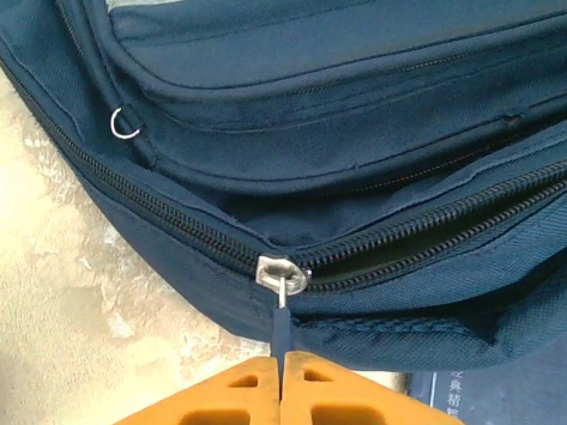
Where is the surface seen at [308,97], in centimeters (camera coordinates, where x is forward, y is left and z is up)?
(15.9, -0.9, 3.9)

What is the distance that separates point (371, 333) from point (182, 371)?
0.084 metres

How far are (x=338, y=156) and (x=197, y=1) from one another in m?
0.075

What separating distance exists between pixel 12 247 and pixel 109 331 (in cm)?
5.5

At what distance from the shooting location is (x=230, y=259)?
4.99 inches

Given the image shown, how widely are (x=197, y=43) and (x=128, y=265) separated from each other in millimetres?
94

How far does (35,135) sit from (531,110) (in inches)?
7.97

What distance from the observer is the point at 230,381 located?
0.259 ft

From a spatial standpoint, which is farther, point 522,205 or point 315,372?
point 522,205

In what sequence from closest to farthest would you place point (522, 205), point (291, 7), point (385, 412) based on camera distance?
point (385, 412)
point (522, 205)
point (291, 7)

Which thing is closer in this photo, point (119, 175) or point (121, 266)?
point (119, 175)

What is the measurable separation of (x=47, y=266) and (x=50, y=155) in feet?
0.166

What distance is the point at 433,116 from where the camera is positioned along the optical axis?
16.1 centimetres

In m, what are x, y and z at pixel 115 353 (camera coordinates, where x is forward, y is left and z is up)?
(0.182, 0.066, -0.055)

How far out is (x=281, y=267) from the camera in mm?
117

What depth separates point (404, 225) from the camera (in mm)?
119

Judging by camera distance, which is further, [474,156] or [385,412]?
[474,156]

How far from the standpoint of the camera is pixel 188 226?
0.427 ft

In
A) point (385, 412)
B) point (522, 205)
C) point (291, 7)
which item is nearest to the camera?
point (385, 412)

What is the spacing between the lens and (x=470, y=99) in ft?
0.528

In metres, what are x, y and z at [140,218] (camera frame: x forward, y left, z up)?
(0.139, 0.043, -0.002)

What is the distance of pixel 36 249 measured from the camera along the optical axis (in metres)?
0.192

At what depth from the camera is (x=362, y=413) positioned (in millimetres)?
72
